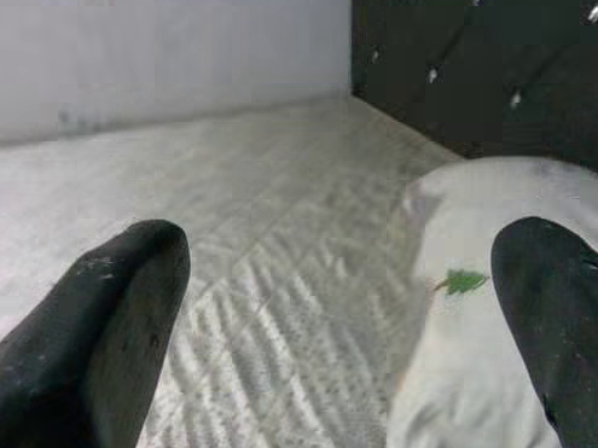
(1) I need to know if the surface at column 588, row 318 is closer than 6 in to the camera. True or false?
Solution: true
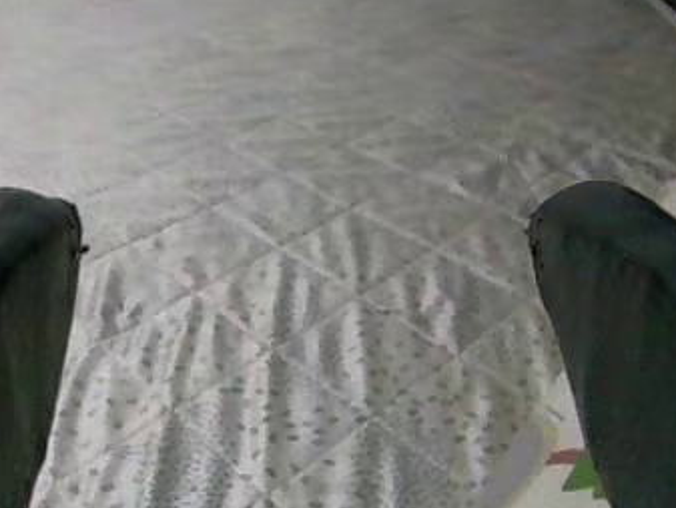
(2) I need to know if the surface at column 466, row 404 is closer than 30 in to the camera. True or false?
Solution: true
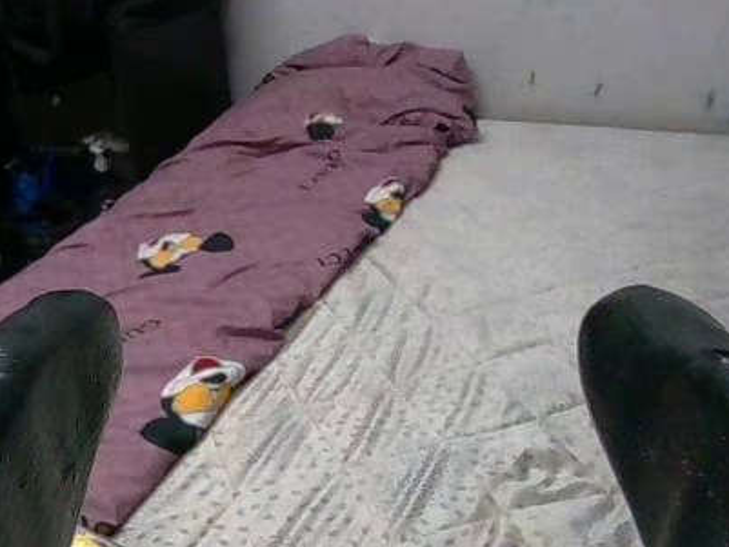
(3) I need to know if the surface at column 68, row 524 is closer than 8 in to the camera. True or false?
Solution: true
